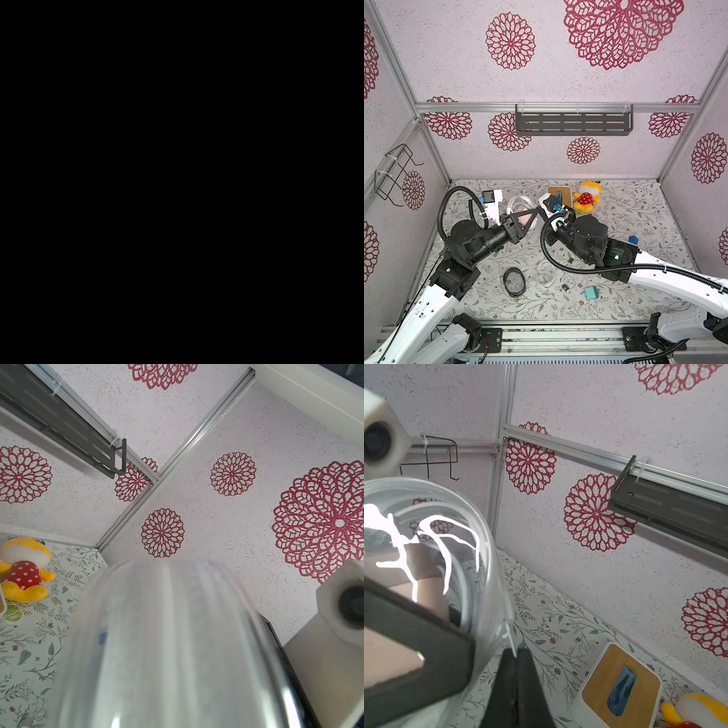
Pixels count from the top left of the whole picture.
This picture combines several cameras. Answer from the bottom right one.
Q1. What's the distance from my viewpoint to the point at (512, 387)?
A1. 64.2 cm

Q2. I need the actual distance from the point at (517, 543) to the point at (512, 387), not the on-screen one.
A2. 49.1 cm

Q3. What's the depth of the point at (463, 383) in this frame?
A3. 53.8 cm

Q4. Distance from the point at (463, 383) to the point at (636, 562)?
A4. 65.3 cm

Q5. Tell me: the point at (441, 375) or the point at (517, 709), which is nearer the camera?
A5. the point at (517, 709)

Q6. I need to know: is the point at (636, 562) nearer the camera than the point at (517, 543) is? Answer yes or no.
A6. yes

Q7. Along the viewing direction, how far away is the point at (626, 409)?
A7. 51.8 cm

